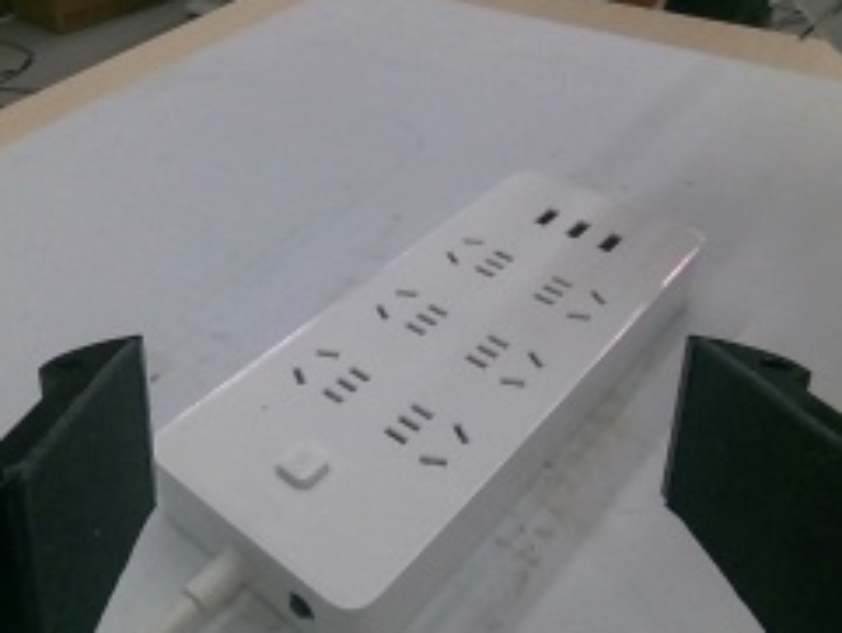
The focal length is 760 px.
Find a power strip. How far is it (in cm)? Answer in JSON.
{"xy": [351, 463], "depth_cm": 22.0}
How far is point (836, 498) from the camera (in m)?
0.074
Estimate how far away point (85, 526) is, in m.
0.083
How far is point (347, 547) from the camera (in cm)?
19.9
